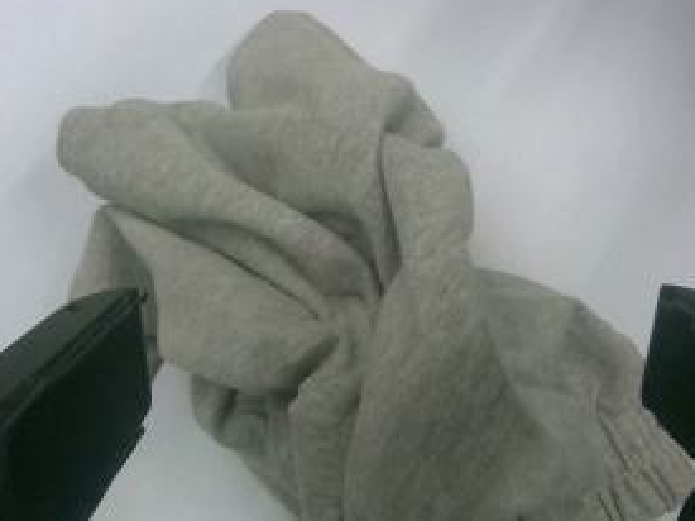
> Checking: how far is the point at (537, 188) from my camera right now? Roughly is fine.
Approximately 28 centimetres
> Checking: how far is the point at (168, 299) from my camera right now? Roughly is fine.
Approximately 18 centimetres
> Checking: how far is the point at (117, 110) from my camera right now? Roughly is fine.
Approximately 21 centimetres
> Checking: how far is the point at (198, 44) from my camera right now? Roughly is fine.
Approximately 30 centimetres
